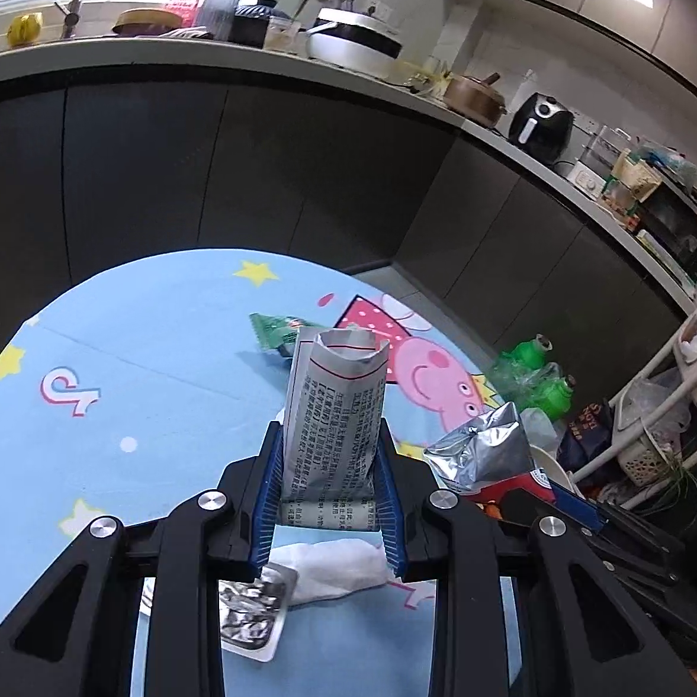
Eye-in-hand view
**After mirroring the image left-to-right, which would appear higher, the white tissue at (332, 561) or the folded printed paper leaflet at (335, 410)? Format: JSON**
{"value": "the folded printed paper leaflet"}

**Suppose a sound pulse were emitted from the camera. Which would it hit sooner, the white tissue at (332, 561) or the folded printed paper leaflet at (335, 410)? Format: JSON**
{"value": "the folded printed paper leaflet"}

